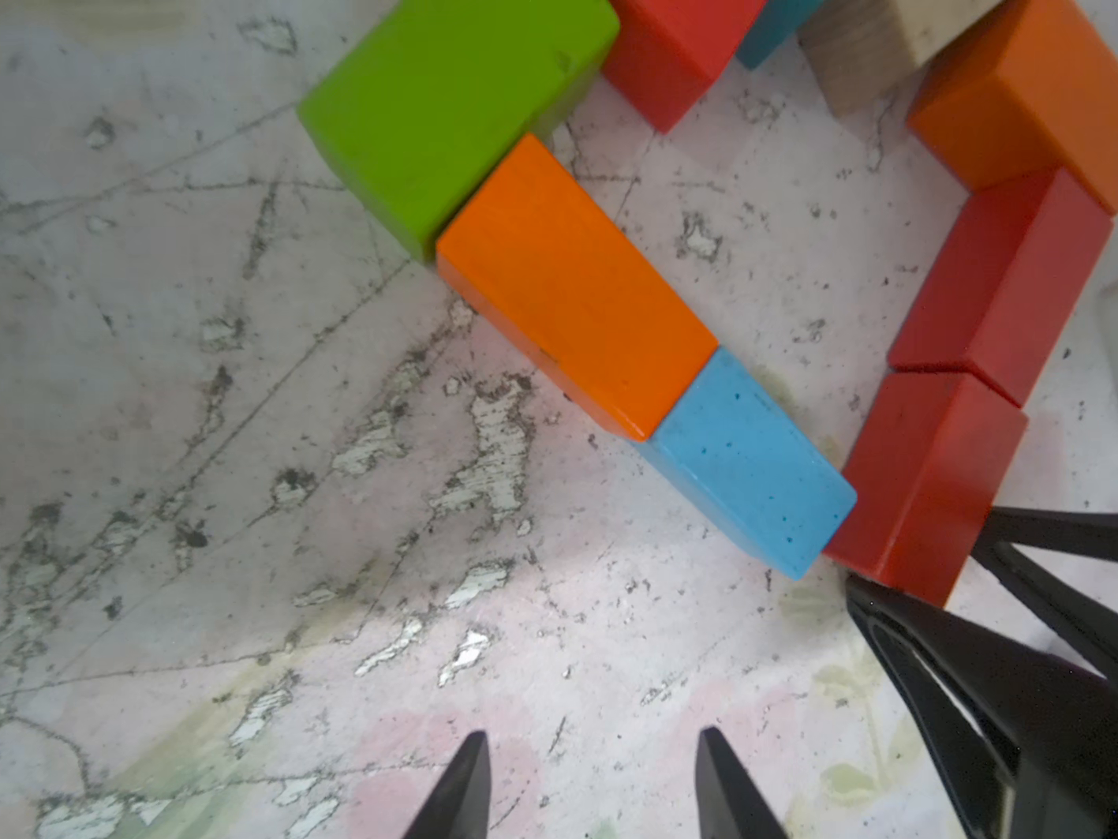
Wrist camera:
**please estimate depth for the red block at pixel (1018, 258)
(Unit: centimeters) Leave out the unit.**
14.7

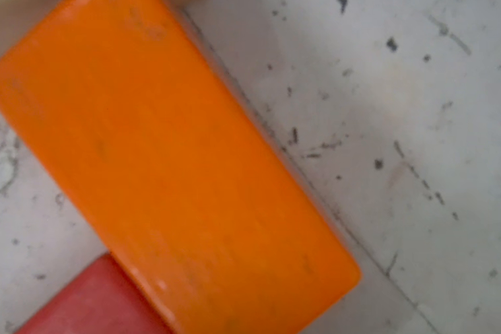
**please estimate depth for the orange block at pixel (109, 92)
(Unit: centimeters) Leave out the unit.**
6.7

